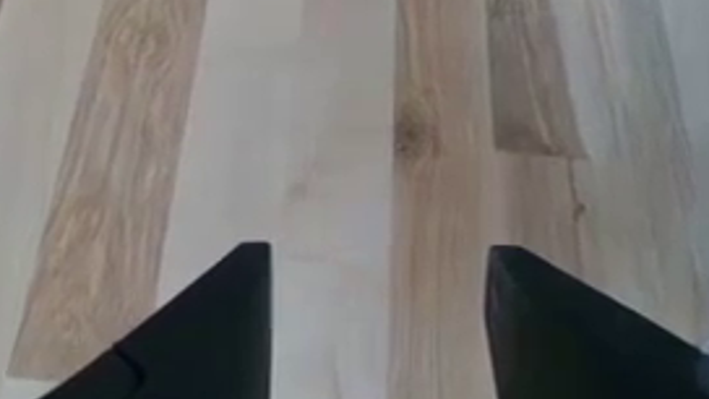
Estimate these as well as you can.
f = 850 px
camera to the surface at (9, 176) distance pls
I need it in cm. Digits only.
33

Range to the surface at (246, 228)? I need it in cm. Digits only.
33

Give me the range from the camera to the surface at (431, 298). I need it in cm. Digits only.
33

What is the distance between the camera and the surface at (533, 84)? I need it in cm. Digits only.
38

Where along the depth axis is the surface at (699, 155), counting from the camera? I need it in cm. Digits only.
38

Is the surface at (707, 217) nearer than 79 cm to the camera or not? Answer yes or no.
Yes.

